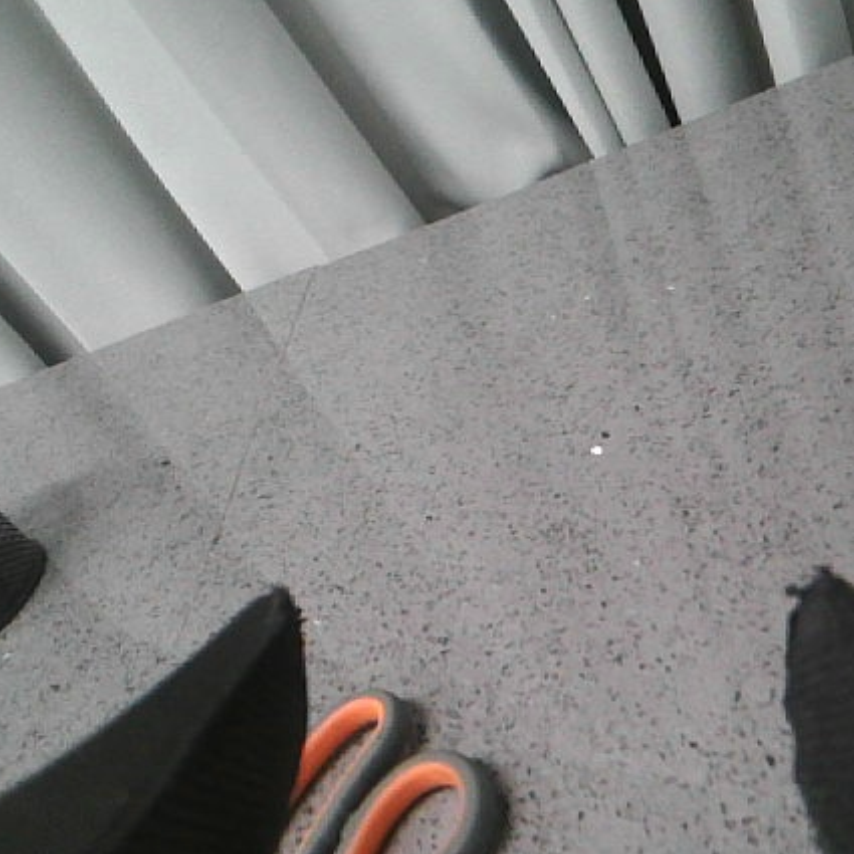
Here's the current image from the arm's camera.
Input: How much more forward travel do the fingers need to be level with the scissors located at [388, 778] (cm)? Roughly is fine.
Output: About 12 centimeters, forward only.
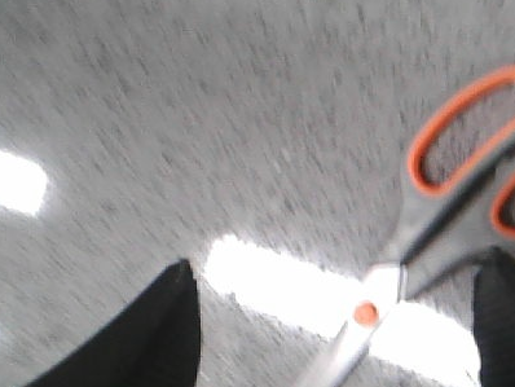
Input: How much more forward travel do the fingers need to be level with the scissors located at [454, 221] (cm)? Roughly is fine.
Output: About 12 centimeters, forward only.
